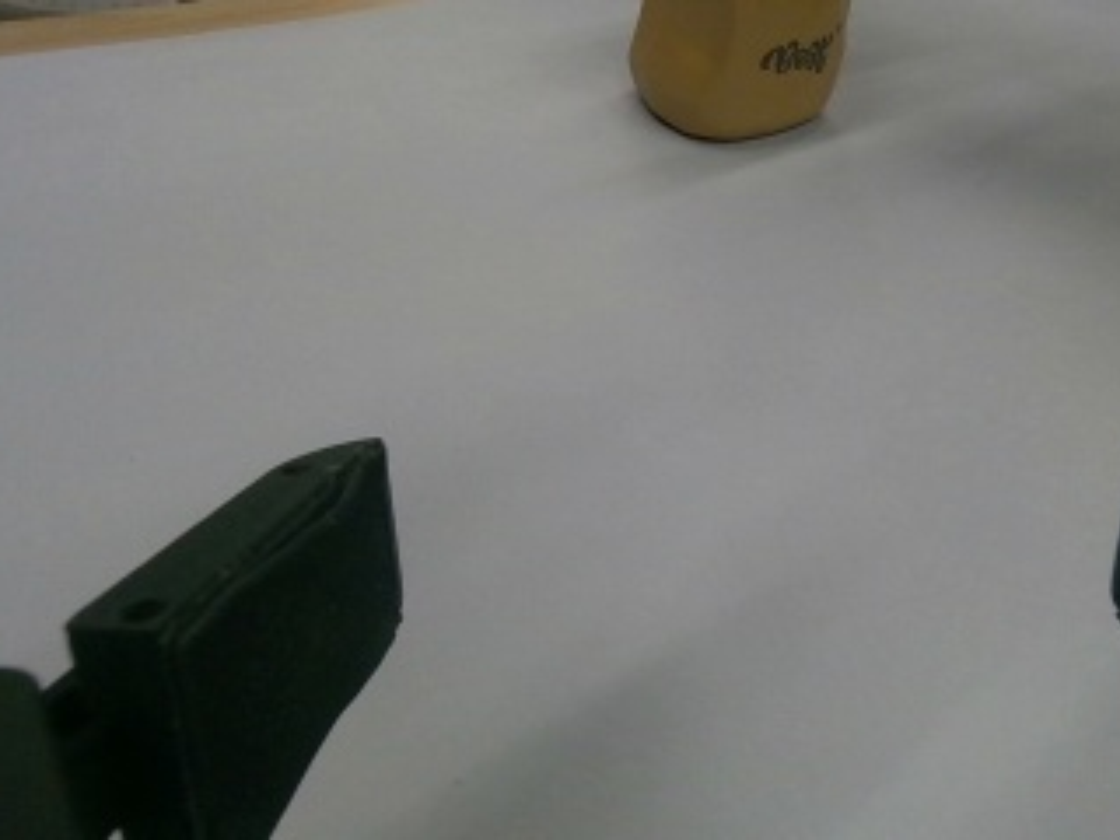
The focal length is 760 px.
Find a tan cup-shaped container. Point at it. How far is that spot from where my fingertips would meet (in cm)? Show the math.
Where the fingertips would meet: pixel (741, 470), depth ≈ 11.4 cm
Tan cup-shaped container: pixel (733, 61), depth ≈ 27.1 cm
Ahead = object depth − fingertip depth = 27.1 − 11.4 = 15.7 cm
Right of the fingertips ≈ 1.1 cm
Down from the fingertips ≈ -13.6 cm
Straight-line distance = √(ahead² + right² + down²) = √(15.7² + 1.1² + (-13.6)²) = 20.8 cm
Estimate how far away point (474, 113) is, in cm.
29.6
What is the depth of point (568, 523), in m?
0.171
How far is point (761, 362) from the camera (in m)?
0.214
